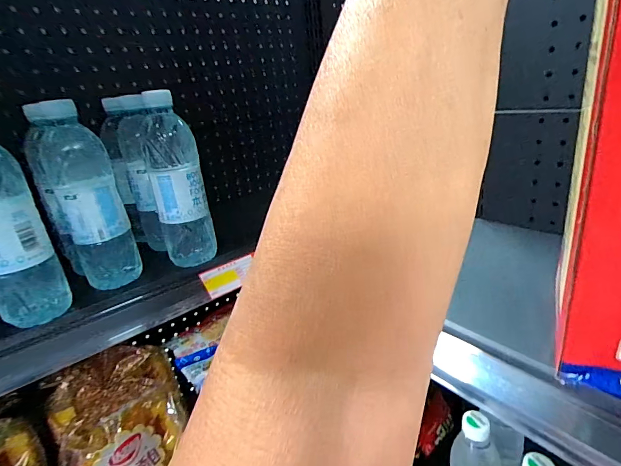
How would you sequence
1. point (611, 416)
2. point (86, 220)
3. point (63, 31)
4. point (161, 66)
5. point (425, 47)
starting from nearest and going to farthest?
point (425, 47)
point (611, 416)
point (86, 220)
point (63, 31)
point (161, 66)

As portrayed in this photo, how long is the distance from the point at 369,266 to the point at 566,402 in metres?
0.23

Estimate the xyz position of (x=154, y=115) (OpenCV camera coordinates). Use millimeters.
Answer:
(-181, -136, 413)

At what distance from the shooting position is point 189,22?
59.7 centimetres

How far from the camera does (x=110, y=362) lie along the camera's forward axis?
56.0 cm

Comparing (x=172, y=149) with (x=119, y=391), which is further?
(x=119, y=391)

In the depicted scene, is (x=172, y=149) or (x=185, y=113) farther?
(x=185, y=113)

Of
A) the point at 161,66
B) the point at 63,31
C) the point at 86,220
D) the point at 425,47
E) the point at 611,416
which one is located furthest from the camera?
the point at 161,66

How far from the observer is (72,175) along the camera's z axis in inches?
15.49

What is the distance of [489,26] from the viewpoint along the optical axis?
0.13 meters

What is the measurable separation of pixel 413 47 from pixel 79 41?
0.59m

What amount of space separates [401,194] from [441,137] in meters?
0.03

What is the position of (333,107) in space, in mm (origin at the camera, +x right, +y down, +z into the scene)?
(8, -42, 119)

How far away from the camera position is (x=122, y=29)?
54.8 cm

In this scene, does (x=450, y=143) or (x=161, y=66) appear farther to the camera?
(x=161, y=66)

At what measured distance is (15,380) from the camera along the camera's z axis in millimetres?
353

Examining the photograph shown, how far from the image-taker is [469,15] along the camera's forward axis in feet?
0.40

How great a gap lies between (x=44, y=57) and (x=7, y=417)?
1.722 feet

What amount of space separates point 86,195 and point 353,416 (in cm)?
39.4

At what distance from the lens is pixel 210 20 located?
614 mm

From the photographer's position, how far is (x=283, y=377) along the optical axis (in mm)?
111

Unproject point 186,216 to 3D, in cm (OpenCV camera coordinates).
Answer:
(-15.3, -2.1, 44.2)
